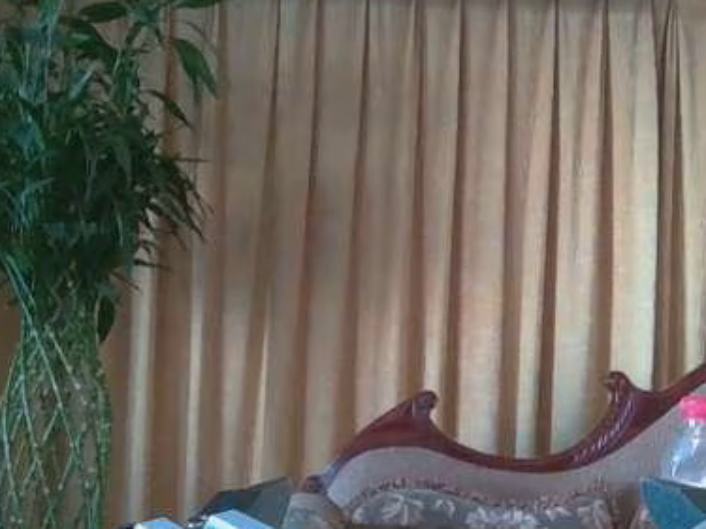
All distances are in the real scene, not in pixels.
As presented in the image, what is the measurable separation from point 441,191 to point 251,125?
2.435ft

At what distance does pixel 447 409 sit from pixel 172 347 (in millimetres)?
1030

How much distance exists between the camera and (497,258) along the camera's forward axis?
2681mm

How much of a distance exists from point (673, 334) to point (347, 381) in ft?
3.990

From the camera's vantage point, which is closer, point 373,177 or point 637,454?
point 637,454

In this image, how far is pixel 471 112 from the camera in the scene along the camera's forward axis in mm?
2755

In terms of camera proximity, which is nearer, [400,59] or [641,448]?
[641,448]

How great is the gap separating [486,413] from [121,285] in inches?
54.07

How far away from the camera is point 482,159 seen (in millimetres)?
2734

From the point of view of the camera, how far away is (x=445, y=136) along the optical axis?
2.757 metres

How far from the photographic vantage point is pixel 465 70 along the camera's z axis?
2.774 m

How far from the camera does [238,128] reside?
2.836 metres

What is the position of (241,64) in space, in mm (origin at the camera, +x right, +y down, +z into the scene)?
(-402, -733, 2855)

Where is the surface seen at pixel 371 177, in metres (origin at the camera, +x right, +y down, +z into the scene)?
(0.074, -0.316, 2.773)

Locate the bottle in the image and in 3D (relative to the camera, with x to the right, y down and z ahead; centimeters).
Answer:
(693, 452), at (31.8, 17.5, 65.4)

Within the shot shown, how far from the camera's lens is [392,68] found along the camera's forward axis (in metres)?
2.800

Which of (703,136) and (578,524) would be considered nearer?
(578,524)

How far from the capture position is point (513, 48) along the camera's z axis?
2.763 metres
